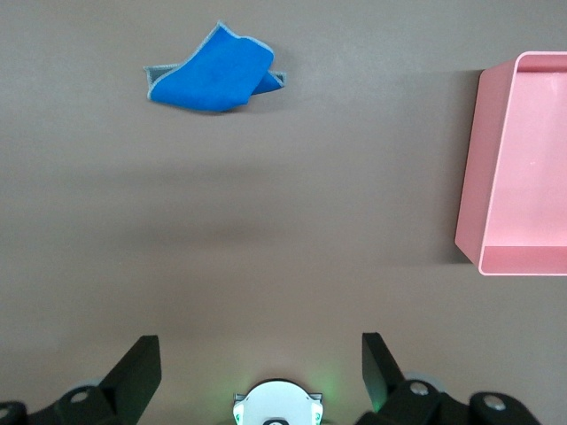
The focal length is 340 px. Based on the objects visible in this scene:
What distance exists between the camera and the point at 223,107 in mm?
507

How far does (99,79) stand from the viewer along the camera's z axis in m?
0.55

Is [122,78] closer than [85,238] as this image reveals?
Yes

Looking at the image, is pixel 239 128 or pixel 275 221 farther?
pixel 275 221

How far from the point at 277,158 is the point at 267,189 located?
0.06 metres

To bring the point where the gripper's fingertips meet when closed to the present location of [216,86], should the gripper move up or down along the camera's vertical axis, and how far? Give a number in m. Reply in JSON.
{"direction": "up", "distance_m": 0.248}

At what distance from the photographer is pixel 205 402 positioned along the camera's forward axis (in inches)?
28.65

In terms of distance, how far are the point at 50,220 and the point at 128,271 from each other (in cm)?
16.3

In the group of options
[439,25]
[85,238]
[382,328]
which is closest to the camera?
[439,25]

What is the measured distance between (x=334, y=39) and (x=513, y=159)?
362 mm

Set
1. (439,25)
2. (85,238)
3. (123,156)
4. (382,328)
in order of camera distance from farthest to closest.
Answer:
1. (382,328)
2. (85,238)
3. (123,156)
4. (439,25)

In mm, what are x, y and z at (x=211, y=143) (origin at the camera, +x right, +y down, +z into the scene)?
(-125, -118, 576)

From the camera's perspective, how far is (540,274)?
52.6cm

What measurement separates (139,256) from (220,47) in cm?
39.1

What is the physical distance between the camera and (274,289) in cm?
65.1

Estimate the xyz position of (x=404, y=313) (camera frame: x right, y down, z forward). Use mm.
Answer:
(231, 195, 665)

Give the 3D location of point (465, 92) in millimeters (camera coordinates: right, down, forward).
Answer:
(291, -197, 550)

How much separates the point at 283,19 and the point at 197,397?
744 mm

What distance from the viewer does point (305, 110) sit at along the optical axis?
56.0cm

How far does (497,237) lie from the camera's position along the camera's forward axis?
2.024 feet

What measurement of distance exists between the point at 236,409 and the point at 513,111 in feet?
2.50

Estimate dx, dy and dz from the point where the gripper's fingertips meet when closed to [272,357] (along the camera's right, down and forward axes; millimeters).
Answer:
(-16, 232, 530)

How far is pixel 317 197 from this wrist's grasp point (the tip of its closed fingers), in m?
0.45

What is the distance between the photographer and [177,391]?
0.72 m

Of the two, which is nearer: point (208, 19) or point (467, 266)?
point (208, 19)

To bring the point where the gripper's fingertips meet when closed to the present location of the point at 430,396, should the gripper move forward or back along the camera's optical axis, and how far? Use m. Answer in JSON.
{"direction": "back", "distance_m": 0.064}

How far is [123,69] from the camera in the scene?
54.4 cm
